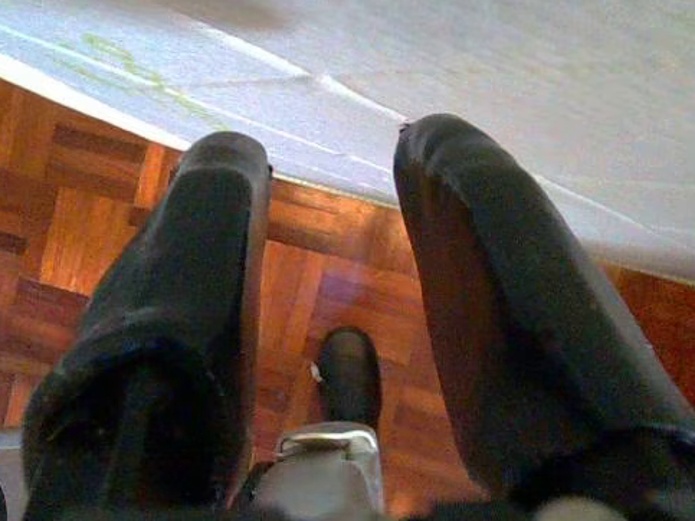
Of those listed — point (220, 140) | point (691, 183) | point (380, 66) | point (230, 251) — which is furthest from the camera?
point (691, 183)

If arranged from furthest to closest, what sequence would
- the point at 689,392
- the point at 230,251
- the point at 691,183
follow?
1. the point at 689,392
2. the point at 691,183
3. the point at 230,251

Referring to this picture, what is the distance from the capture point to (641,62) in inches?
4.11

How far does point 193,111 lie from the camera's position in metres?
0.311

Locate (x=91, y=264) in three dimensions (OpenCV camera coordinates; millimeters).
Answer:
(-333, 4, 748)

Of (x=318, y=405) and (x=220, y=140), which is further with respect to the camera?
(x=318, y=405)

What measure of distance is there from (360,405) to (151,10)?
58.2 centimetres

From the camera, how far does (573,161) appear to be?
196 millimetres

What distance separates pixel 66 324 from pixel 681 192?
2.442 ft

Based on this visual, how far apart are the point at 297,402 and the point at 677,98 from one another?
2.176 ft

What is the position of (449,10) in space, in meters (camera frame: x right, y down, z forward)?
(0.018, -0.043, 0.099)

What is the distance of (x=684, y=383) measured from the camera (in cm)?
66.5

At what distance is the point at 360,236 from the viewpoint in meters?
0.710

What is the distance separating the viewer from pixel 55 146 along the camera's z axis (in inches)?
29.08

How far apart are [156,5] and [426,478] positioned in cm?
68.2

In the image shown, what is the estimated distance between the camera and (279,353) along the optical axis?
0.733m

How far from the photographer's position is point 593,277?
68 millimetres

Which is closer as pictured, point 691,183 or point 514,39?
point 514,39

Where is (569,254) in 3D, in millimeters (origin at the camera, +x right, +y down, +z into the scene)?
(26, -1, 69)

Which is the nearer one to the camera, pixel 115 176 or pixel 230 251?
pixel 230 251

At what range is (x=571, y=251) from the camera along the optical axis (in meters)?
0.070

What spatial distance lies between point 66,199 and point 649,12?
77.5 centimetres
